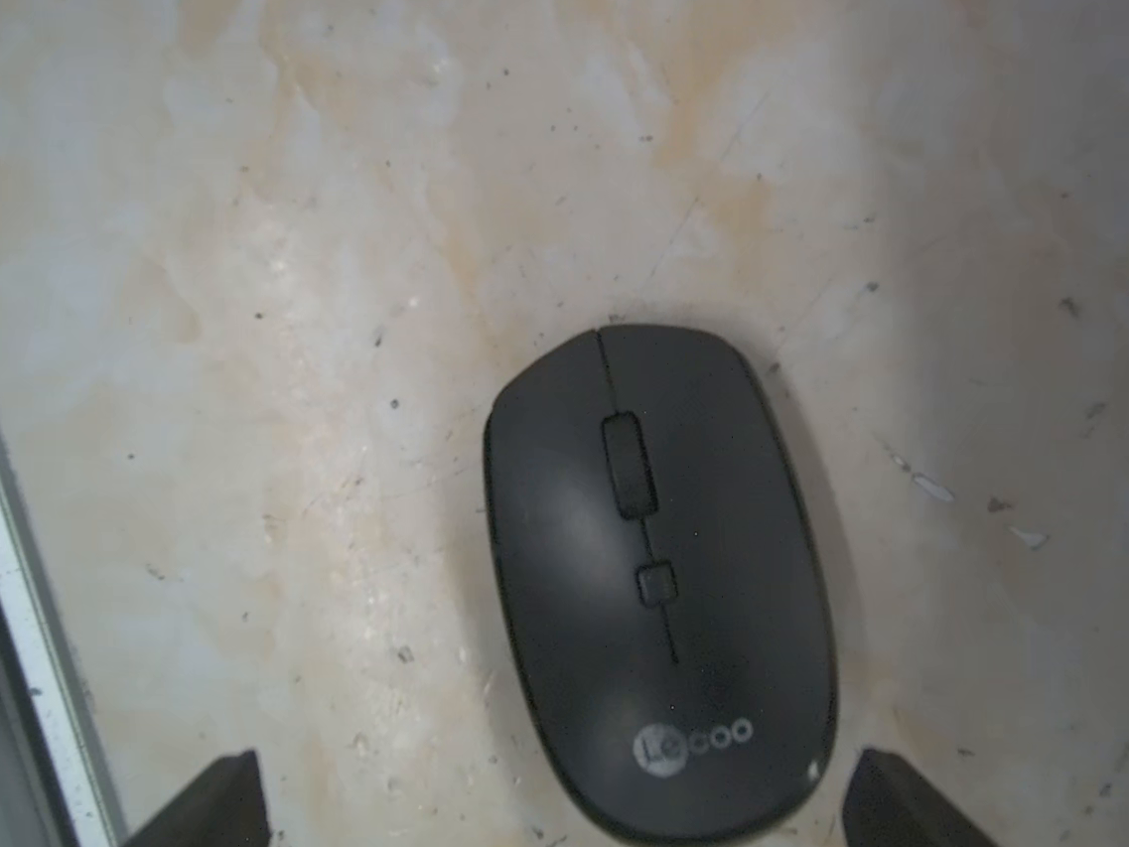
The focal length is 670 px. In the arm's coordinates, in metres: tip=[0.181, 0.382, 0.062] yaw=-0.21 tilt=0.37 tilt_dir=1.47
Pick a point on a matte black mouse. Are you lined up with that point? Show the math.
Matte black mouse: at (656, 565)
Spot straight below the gripper: (569, 684)
Error right in the picture ≈ 0.015 m
Error up in the picture ≈ 0.020 m
Picture right, in the arm's axes = (cos(yaw), sin(yaw)) = (cos(-0.21), sin(-0.21)) = (0.978, -0.208)
Picture up, in the arm's axes = (-sin(yaw), cos(yaw)) = (0.208, 0.978)
Move = error right × picture right + error up × picture up = 0.015 × (0.978, -0.208) + 0.020 × (0.208, 0.978) = (0.019, 0.016) m
Goal = tip + move = (0.181, 0.382) + (0.019, 0.016) = (0.200, 0.398) m
Length of the move = √(0.019² + 0.016²) = 0.025 m
Lined up (within 0.02 m)? 0.025 ≥ 0.02, so no
